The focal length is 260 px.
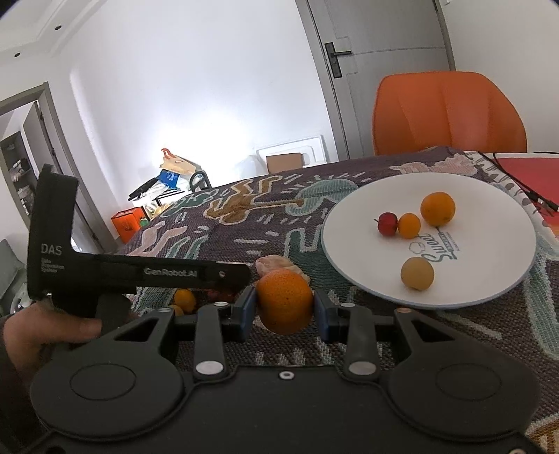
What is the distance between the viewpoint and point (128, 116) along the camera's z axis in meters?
1.802

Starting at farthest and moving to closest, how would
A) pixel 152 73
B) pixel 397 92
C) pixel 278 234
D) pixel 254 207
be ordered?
pixel 152 73 → pixel 397 92 → pixel 254 207 → pixel 278 234

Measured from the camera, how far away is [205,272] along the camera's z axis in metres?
0.178

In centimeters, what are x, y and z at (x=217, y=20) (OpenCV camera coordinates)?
(-46.9, -141.3, 128.4)

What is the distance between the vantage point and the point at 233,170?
1.733 meters

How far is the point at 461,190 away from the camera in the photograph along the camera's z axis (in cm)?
24.8

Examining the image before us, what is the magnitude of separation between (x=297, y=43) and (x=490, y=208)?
1590 millimetres

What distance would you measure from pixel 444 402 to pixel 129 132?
2506mm

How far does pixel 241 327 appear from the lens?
0.090 metres

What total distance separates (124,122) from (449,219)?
246.2 cm

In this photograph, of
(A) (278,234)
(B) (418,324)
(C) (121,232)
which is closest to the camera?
(B) (418,324)

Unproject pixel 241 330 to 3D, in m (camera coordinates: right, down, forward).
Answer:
(-0.017, 0.037, 0.090)

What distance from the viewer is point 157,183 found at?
1884 mm

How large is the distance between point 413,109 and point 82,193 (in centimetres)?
287.8

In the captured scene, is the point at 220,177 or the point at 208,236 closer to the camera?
the point at 208,236

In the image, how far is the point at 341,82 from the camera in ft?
4.578

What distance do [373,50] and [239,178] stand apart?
47.76 inches

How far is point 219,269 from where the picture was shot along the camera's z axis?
7.39 inches

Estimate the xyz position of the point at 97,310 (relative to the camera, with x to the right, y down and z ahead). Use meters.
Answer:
(-0.142, 0.060, 0.151)

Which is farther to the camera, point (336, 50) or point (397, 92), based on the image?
point (336, 50)

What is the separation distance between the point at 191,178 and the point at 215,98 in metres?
0.607

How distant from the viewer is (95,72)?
157.1 cm

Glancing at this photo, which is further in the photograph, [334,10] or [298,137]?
[298,137]
